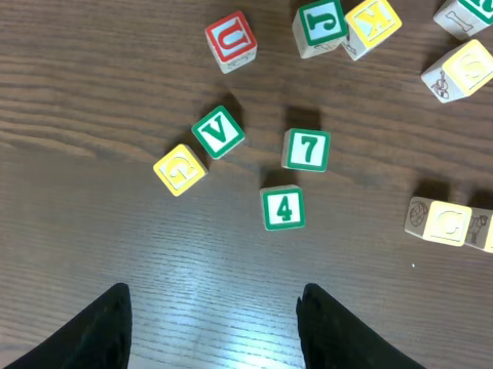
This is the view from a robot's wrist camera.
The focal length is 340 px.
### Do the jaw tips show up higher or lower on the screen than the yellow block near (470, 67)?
lower

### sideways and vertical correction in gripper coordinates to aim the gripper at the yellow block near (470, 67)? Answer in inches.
right: 7.3 inches / up: 1.7 inches

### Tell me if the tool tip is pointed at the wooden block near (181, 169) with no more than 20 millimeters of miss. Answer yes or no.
no

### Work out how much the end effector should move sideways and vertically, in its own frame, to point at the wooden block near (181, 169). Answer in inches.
left: 0.9 inches / down: 1.2 inches

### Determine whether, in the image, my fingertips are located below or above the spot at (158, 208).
below

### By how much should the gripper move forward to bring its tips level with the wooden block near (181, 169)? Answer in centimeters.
16.4 centimeters

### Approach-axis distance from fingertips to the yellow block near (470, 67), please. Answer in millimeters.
178 millimeters

